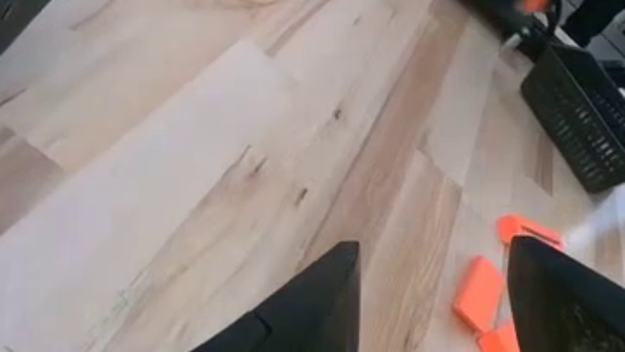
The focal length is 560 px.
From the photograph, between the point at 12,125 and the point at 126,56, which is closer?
the point at 12,125

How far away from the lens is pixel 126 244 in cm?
23.2

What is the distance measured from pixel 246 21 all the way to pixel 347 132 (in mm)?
93

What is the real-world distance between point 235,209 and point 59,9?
12.6cm

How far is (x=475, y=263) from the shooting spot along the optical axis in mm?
335

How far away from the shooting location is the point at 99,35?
28.4 cm

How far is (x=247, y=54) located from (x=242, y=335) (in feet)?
0.94

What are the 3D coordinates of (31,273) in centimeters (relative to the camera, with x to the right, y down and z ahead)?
(-9.5, 3.3, 20.7)

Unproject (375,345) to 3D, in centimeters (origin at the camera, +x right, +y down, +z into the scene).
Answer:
(3.1, 8.1, 26.8)

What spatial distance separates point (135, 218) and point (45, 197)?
0.108ft

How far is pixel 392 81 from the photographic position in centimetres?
41.3

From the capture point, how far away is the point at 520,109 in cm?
51.4

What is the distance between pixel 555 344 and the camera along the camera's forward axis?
0.08m

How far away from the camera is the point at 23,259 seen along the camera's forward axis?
0.21 metres

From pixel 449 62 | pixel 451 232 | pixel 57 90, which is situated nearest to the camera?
pixel 57 90

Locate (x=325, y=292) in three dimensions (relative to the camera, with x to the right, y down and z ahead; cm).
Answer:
(0.2, 1.7, 8.1)

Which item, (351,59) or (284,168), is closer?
(284,168)

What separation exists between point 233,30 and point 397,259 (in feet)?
0.55

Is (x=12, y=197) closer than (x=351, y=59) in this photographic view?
Yes

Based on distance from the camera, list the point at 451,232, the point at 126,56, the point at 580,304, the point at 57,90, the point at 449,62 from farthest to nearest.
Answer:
the point at 449,62, the point at 451,232, the point at 126,56, the point at 57,90, the point at 580,304

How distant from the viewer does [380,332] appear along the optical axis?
0.28 meters

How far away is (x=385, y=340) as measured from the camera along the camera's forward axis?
27.3 centimetres

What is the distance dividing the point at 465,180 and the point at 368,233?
119 millimetres
